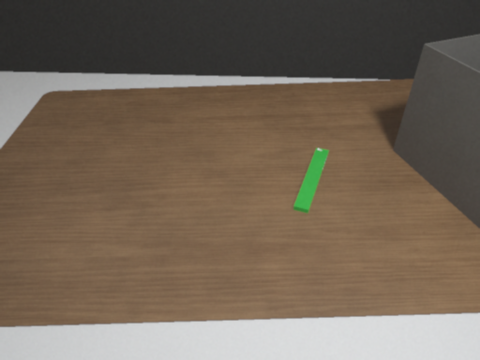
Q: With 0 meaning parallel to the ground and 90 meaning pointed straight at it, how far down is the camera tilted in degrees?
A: About 41 degrees.
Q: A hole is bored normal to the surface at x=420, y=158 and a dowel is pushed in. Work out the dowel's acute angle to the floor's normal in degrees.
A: About 90 degrees.
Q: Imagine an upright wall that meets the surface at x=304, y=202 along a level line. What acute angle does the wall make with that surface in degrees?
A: About 89 degrees.
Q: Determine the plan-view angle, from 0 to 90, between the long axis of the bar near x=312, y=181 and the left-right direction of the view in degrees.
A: About 69 degrees.
